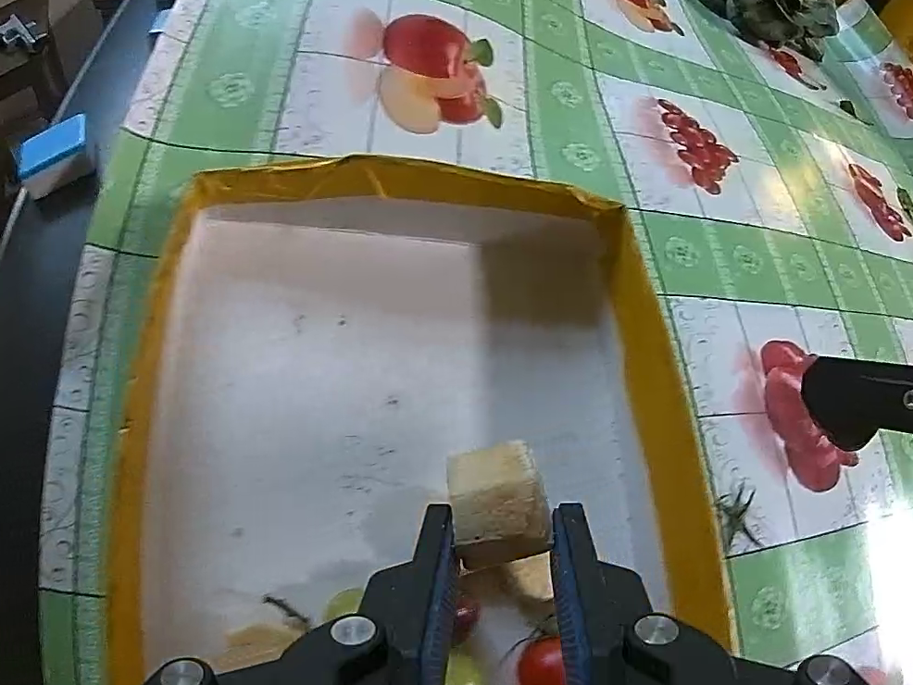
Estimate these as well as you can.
Prompt: Reading the picture upward from its lower edge, which comes last, the pale yellow fruit chunk or the tomato at (543, 680)?
Response: the pale yellow fruit chunk

Prompt: With y measured downward from the top of the image, whose center has the higher y number, the pale yellow fruit chunk or the tomato at (543, 680)?
Response: the tomato

Prompt: In a depth map coloured red for near and blue for far, would the pale yellow fruit chunk be bluer than the tomato at (543, 680)?
Response: no

Prompt: If an editor dragged the two together until they overlapped, respecting occlusion by depth, which of the pale yellow fruit chunk or the tomato at (543, 680) would get covered?
Response: the tomato

